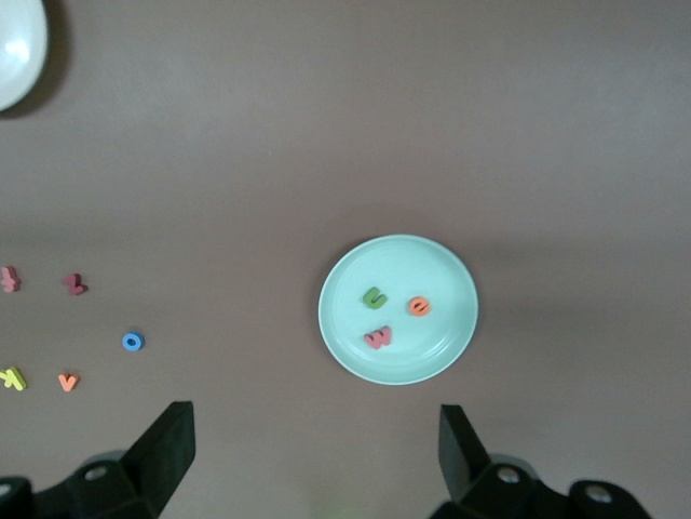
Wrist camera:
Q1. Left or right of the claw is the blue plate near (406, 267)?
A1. right

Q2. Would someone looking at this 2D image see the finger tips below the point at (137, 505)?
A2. no

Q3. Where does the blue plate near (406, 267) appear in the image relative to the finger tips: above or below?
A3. above

